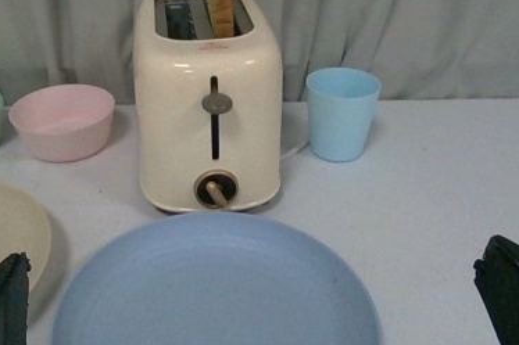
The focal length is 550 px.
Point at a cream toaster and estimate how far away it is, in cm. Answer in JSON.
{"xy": [208, 90], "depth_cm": 44.7}
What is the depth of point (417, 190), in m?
0.550
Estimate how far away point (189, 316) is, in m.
0.413
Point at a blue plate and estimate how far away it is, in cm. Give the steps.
Location: (218, 334)
Edge pixels: (53, 335), (379, 335)
Span in pixels = 379 - 53 = 326 px
Physical span: about 22.2 cm
Distance from the camera = focal length * physical span / span in pixels = 550 * 22.2 / 326 = 37.5 cm
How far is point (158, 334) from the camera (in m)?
0.400
